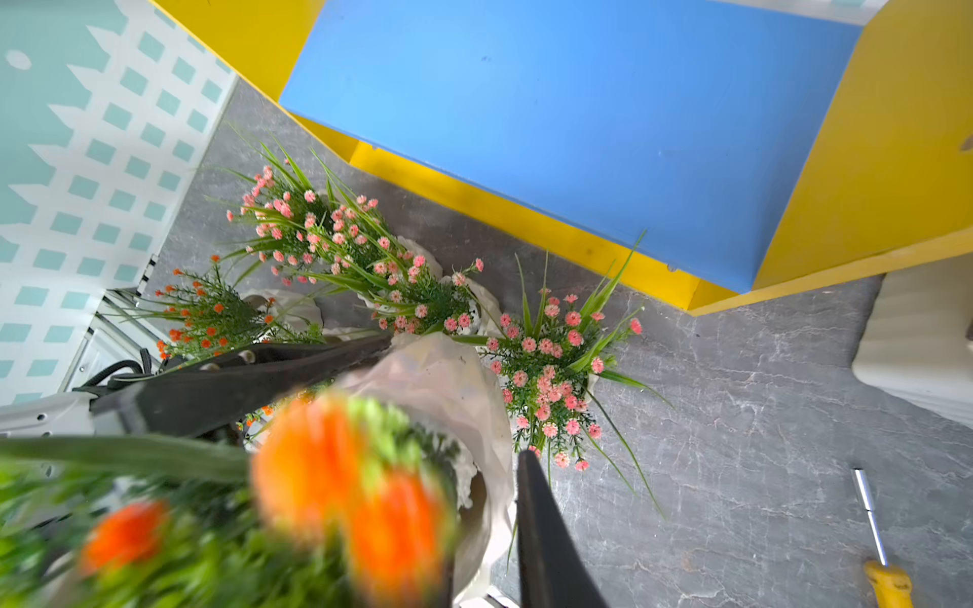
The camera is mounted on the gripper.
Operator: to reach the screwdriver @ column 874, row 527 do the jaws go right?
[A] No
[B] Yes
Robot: B
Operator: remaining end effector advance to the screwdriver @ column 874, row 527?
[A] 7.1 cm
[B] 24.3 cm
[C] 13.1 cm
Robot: C
